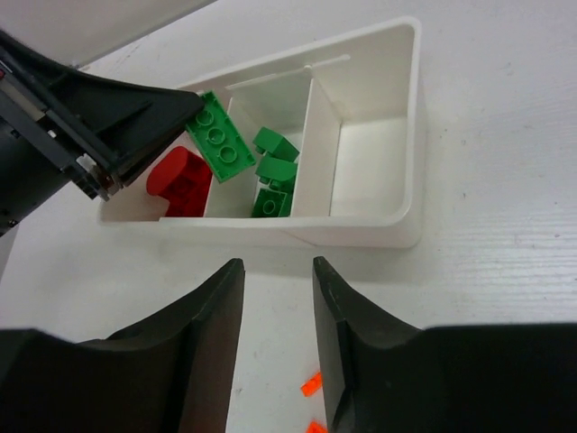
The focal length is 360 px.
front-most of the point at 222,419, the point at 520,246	The point at 222,419
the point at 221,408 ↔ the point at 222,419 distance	0.2 inches
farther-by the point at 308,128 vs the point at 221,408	7.0 inches
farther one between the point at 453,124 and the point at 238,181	The point at 238,181
